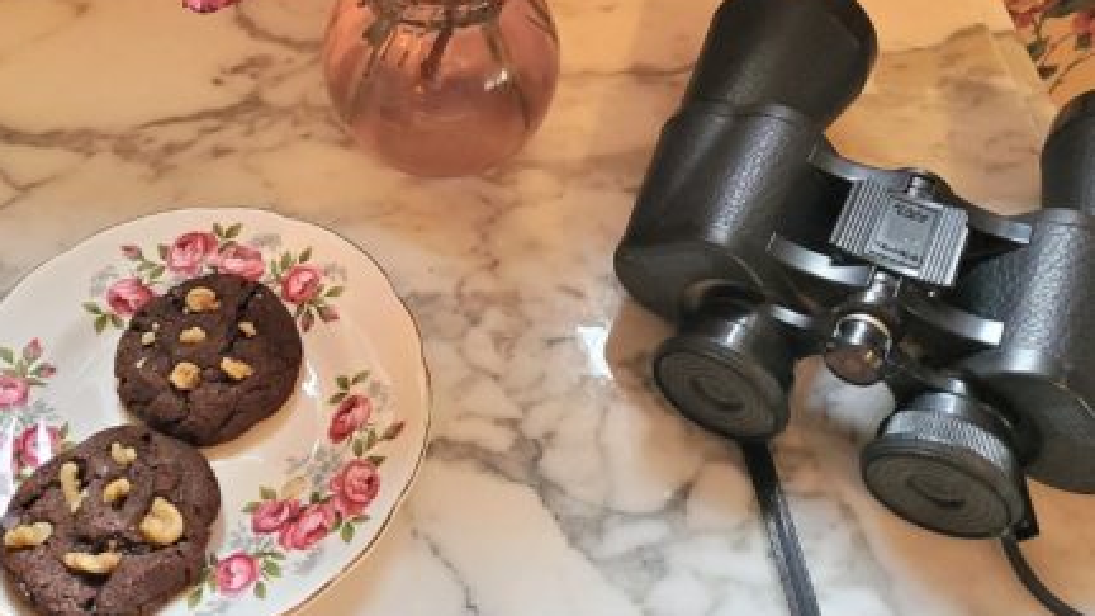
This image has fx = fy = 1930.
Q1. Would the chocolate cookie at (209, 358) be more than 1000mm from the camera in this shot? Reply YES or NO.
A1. NO

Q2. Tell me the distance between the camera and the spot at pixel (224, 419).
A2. Approximately 648mm.

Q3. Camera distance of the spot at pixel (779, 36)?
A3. The camera is 700mm from the spot at pixel (779, 36).

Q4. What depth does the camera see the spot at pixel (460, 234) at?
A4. Roughly 718mm.

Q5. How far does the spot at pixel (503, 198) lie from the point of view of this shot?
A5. 729mm from the camera.

